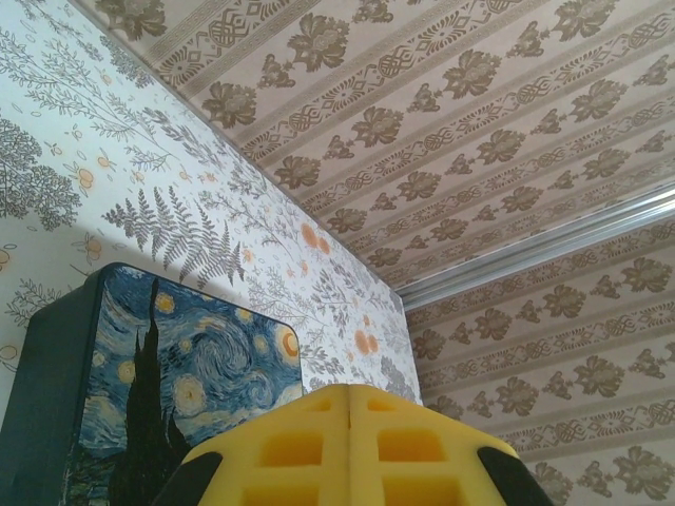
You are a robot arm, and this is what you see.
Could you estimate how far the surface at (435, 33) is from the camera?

About 47.0 centimetres.

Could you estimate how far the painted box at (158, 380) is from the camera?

About 21.9 centimetres.

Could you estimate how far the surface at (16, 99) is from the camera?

About 29.2 centimetres.

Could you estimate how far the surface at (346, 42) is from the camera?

About 47.0 centimetres.

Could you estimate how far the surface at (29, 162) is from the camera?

About 28.2 centimetres.

